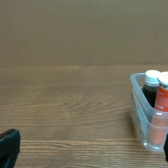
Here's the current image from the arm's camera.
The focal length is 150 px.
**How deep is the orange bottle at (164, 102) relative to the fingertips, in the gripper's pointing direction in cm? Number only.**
12.4

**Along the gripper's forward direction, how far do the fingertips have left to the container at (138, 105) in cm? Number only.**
15.6

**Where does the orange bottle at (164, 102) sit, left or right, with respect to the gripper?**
right

